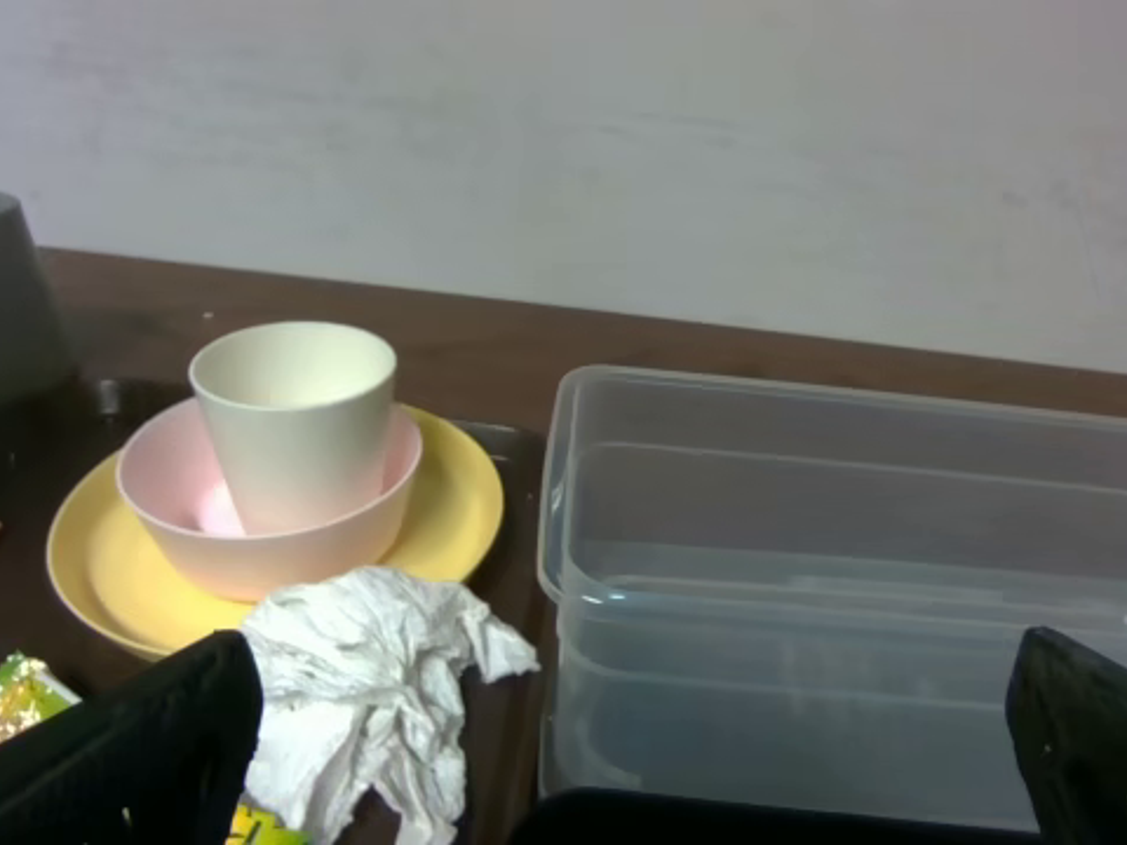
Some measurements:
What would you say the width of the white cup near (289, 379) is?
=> approximately 3 inches
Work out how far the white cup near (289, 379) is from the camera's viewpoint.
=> approximately 13 inches
